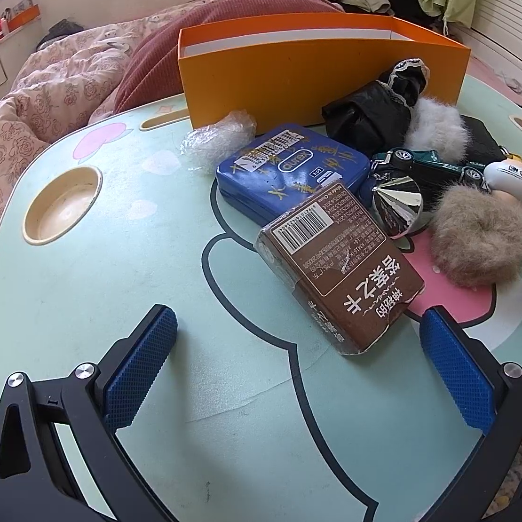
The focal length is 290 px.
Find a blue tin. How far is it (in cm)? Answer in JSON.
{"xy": [294, 172], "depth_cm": 14.0}
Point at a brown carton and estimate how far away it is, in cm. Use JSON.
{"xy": [341, 268], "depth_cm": 9.6}
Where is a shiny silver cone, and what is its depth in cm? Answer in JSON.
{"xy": [398, 200], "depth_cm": 12.5}
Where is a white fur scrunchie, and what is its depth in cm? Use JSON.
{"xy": [438, 130], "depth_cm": 14.6}
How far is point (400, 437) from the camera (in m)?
0.080
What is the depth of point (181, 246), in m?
0.138
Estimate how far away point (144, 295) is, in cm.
12.0
